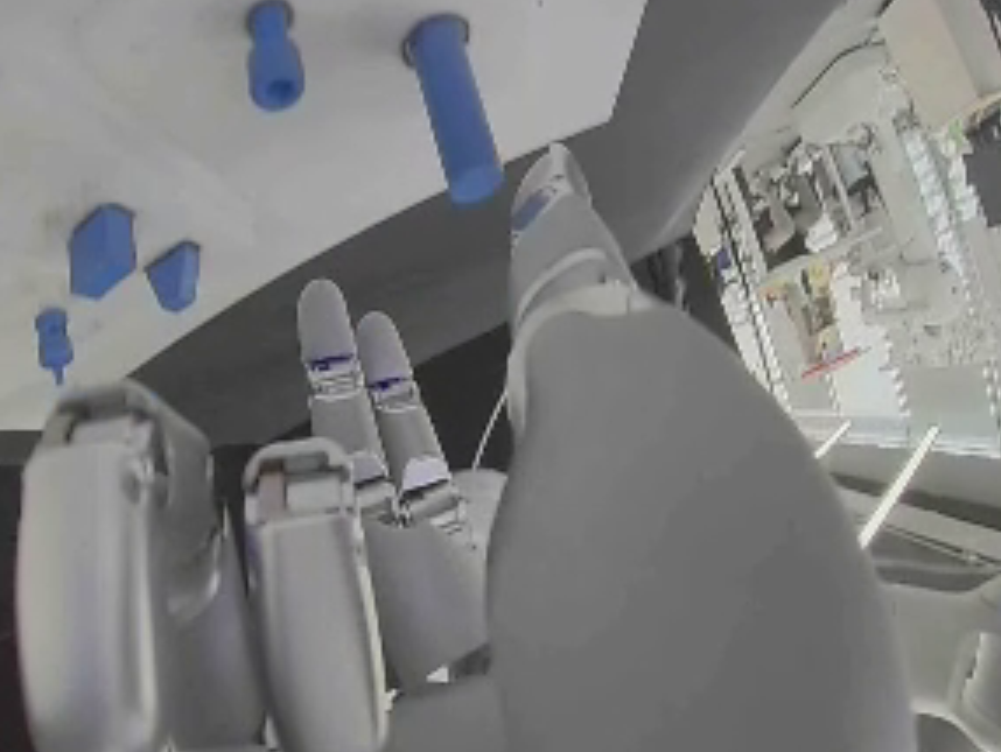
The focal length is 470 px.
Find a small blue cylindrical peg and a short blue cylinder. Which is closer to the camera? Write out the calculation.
Small blue cylindrical peg: pixel (271, 68), depth ≈ 9.0 cm
Short blue cylinder: pixel (460, 120), depth ≈ 12.1 cm
Depths: 9.0 < 12.1
Closer: small blue cylindrical peg
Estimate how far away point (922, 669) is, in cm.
29.5
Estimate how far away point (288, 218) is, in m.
0.19
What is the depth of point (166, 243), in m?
0.14
